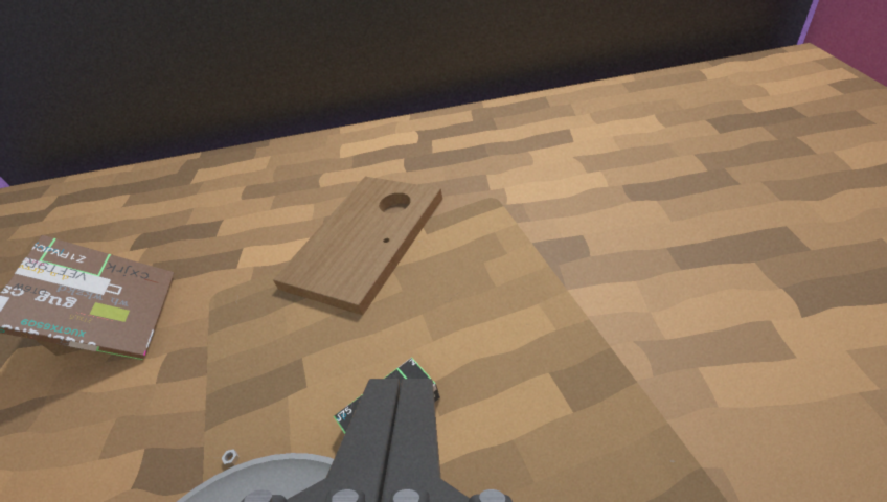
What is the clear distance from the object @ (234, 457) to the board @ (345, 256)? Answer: 141 millimeters
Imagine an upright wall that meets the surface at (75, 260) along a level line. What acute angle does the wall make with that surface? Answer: 46°
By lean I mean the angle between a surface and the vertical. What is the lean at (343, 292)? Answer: 90°
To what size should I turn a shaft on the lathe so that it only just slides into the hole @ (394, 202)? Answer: 36 millimeters
